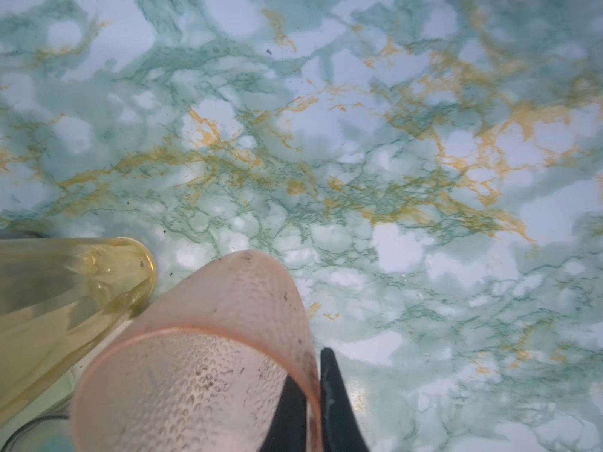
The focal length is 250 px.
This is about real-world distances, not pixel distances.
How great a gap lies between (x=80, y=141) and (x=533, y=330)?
428mm

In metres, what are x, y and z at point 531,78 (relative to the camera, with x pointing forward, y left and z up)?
(0.211, -0.201, 0.122)

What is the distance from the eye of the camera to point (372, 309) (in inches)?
8.87

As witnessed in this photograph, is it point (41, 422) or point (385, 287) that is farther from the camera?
point (385, 287)

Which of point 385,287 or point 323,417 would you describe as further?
point 385,287

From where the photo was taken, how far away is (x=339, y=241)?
222 millimetres

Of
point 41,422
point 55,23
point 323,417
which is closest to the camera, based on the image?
point 323,417

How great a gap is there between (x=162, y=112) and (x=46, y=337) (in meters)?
0.17

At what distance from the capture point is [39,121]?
218 mm

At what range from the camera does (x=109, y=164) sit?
219mm

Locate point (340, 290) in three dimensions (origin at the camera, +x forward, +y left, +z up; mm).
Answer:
(224, -36, -53)

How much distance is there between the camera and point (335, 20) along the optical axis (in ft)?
0.69

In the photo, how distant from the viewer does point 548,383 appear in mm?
228

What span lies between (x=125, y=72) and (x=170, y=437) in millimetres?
248

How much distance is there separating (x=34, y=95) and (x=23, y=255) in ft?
0.57

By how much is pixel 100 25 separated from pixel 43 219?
0.526 ft

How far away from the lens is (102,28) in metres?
0.21

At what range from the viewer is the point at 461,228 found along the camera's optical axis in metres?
0.22

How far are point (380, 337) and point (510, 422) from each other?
0.472 ft

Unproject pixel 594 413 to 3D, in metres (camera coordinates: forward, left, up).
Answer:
(0.230, -0.273, -0.165)

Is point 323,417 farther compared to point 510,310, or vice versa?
point 510,310

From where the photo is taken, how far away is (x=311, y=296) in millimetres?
225

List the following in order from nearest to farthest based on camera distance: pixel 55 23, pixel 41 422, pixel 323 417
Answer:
pixel 323 417 → pixel 41 422 → pixel 55 23
